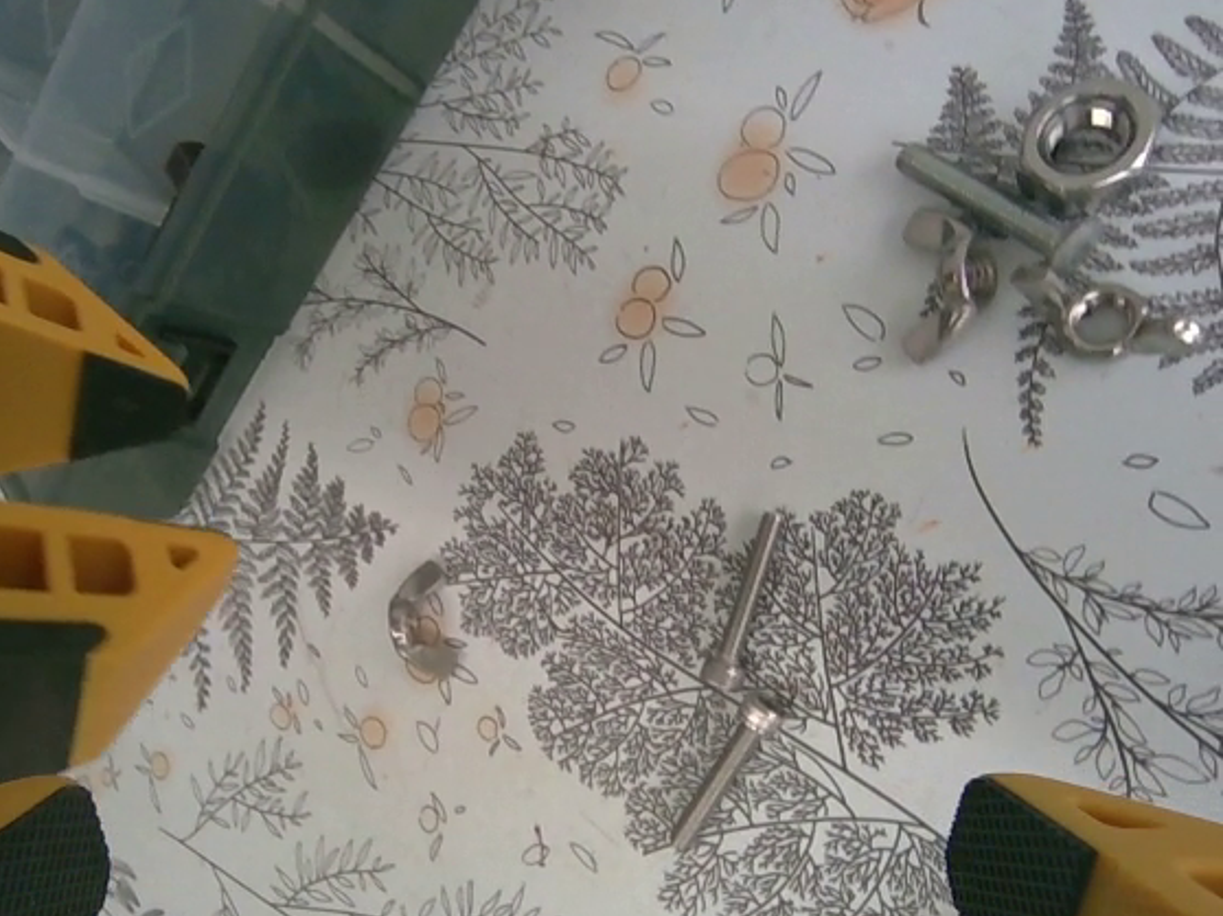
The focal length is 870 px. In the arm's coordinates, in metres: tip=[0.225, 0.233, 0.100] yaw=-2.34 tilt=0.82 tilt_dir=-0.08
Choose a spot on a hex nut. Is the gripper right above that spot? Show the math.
Hex nut: at (1090, 141)
Where the gripper would land: (773, 737)
Gap right in the picture ≈ 0.058 m
Gap up in the picture ≈ 0.099 m
Picture right, in the arm's axes = (cos(yaw), sin(yaw)) = (cos(-2.34), sin(-2.34)) = (-0.696, -0.718)
Picture up, in the arm's axes = (-sin(yaw), cos(yaw)) = (0.718, -0.696)
Move = gap right · picture right + gap up · picture up = 0.058 · (-0.696, -0.718) + 0.099 · (0.718, -0.696) = (0.031, -0.111) m
New position = tip + move = (0.225, 0.233) + (0.031, -0.111) = (0.256, 0.122) m
Distance to move = √(0.031² + (-0.111)²) = 0.115 m
Lined up (within 0.02 m)? 0.115 ≥ 0.02, so no
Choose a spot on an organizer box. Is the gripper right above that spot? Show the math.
Organizer box: at (152, 112)
Where the gripper would land: (773, 737)
Gap right in the picture ≈ -0.160 m
Gap up in the picture ≈ 0.165 m
Picture right, in the arm's axes = (cos(yaw), sin(yaw)) = (cos(-2.34), sin(-2.34)) = (-0.696, -0.718)
Picture up, in the arm's axes = (-sin(yaw), cos(yaw)) = (0.718, -0.696)
Move = gap right · picture right + gap up · picture up = -0.160 · (-0.696, -0.718) + 0.165 · (0.718, -0.696) = (0.230, 0.000) m
New position = tip + move = (0.225, 0.233) + (0.230, 0.000) = (0.455, 0.233) m
Distance to move = √(0.230² + 0.000²) = 0.230 m
Lined up (within 0.02 m)? 0.230 ≥ 0.02, so no
